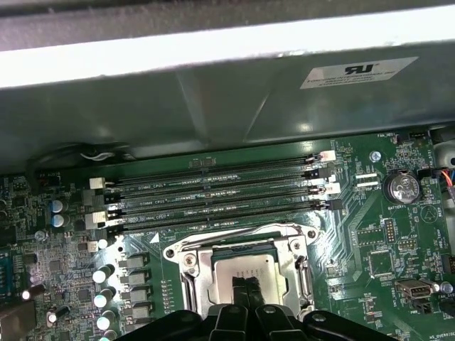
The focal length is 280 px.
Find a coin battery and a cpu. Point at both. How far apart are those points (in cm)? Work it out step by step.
Coin battery: at (399, 187), depth ≈ 18.7 cm
Cpu: at (250, 273), depth ≈ 17.9 cm
Difference in the image plane ≈ 11.4 cm
Depth difference = 18.7 − 17.9 = 0.8 cm
Total distance = √(difference in the image plane² + depth difference²) = √(11.4² + 0.8²) = 11.4 cm
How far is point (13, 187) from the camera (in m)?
0.184
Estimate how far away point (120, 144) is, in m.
0.160
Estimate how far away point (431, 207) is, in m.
0.193
